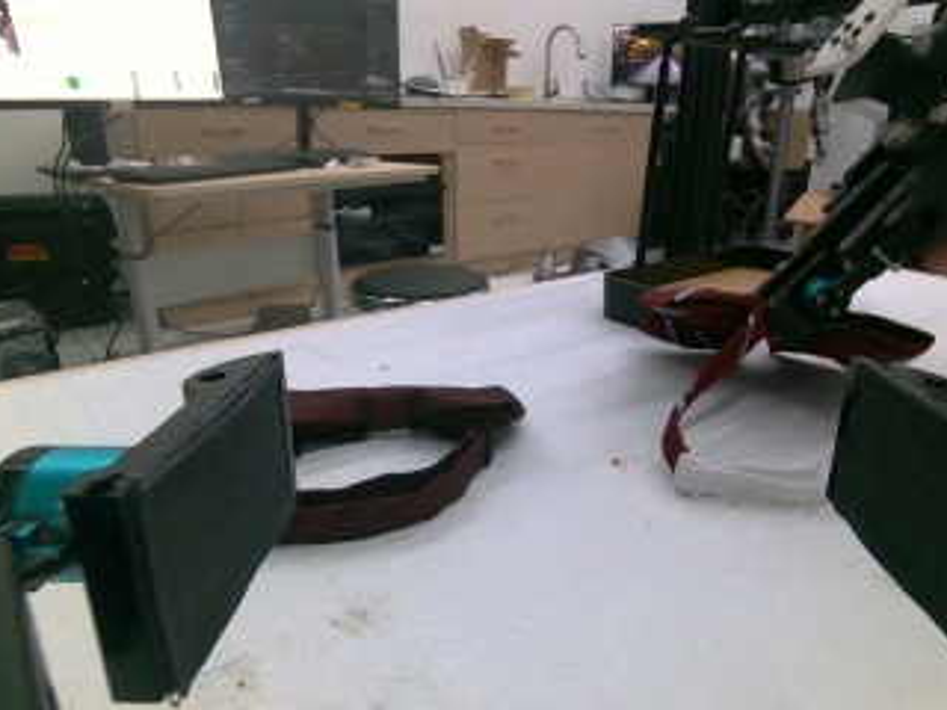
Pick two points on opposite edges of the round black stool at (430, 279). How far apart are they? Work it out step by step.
Real span ≈ 29.6 cm
Edges: (352, 292), (475, 272)
Span in pixels = √((475 − 352)² + (292 − 272)²) = 125 px
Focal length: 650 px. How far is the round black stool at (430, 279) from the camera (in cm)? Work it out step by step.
Distance = focal length × real span ÷ span in pixels = 650 × 29.6 ÷ 125 = 153.9 cm
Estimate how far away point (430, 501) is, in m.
0.23
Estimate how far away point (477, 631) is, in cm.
17.9
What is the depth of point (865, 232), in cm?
27.8
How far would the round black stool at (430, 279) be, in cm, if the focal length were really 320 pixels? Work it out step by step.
Distance = focal length × real span ÷ span in pixels = 320 × 29.6 ÷ 125 = 75.8 cm
